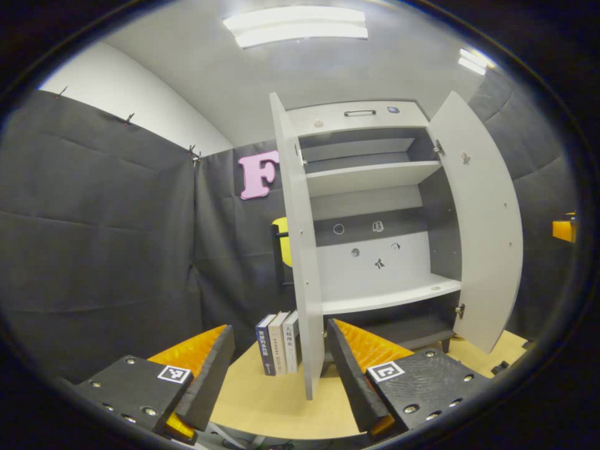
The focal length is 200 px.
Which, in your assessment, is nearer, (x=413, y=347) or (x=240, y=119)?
(x=413, y=347)

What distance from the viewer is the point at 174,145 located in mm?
1039

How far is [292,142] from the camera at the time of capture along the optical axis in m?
0.449

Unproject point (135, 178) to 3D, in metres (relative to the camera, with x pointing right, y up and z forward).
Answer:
(-0.810, 0.273, 0.722)

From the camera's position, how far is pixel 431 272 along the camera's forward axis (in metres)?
0.754

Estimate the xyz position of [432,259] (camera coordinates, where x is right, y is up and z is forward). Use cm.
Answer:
(60.2, -16.8, 75.0)

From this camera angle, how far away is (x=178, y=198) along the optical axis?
1.030 meters

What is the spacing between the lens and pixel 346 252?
82.8 cm

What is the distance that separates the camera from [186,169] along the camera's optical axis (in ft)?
3.778

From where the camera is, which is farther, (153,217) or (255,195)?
(255,195)

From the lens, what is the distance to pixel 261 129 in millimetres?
2562

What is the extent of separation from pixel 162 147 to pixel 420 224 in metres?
1.486

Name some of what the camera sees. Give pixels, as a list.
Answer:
- pale wooden tabletop [266,400]

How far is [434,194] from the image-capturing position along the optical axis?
0.667 meters

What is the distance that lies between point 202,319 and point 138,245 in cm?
62.3

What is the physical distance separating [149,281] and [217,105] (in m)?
2.278

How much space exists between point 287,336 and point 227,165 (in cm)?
116.8

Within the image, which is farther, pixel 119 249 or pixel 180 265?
pixel 180 265
